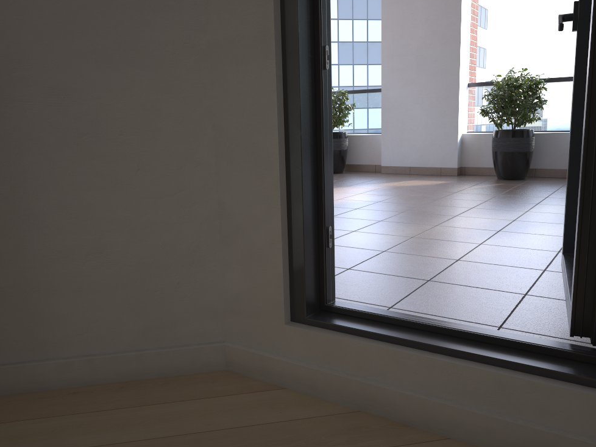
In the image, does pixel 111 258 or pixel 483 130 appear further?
pixel 483 130

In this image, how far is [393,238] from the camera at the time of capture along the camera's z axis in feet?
10.6

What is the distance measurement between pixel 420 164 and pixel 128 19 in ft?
18.2

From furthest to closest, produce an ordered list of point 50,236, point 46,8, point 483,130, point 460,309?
point 483,130
point 460,309
point 50,236
point 46,8

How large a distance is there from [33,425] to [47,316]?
12.8 inches

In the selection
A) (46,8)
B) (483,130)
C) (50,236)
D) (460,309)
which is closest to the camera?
(46,8)

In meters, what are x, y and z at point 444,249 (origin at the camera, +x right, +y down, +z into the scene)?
(0.79, 0.14, 2.91)

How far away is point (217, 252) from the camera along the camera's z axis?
1.72 metres

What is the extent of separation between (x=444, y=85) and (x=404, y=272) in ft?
14.8

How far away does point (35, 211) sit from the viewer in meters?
1.60

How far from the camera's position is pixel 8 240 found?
1.60m

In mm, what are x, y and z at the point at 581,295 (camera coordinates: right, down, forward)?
(705, 178, 1339)

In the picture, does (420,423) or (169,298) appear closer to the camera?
(420,423)

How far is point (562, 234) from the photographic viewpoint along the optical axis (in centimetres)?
318

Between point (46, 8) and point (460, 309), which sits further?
point (460, 309)

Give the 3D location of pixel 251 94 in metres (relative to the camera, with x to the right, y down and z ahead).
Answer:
(-0.13, -0.37, 1.55)

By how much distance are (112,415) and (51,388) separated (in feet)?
0.96

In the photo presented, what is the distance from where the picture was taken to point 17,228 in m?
1.60

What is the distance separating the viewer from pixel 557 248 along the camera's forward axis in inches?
113

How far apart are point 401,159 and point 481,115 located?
3.82 ft

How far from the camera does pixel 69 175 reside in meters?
1.60

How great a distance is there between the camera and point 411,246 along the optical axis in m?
3.01

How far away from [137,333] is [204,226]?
1.33 feet
